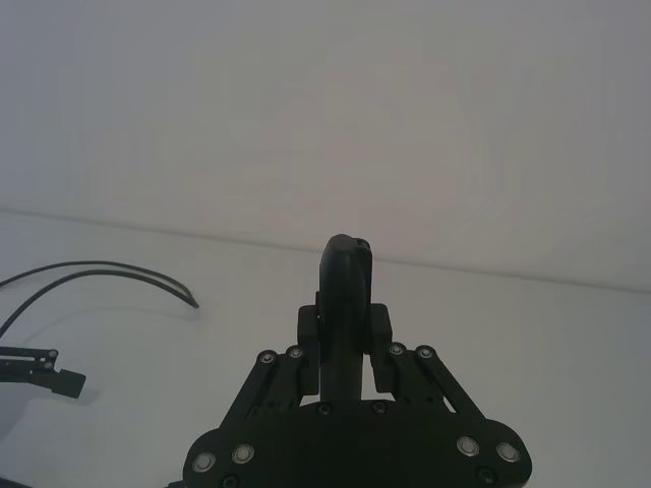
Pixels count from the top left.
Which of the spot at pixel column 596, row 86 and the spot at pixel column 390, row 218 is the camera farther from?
The spot at pixel column 390, row 218.
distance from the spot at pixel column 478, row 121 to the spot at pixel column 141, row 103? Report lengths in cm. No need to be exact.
About 44 centimeters.
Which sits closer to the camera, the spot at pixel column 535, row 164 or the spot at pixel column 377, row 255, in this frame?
The spot at pixel column 535, row 164.
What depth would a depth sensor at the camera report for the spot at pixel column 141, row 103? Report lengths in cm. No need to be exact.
About 55 centimeters.
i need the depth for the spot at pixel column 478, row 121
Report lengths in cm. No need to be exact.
About 45 centimeters.
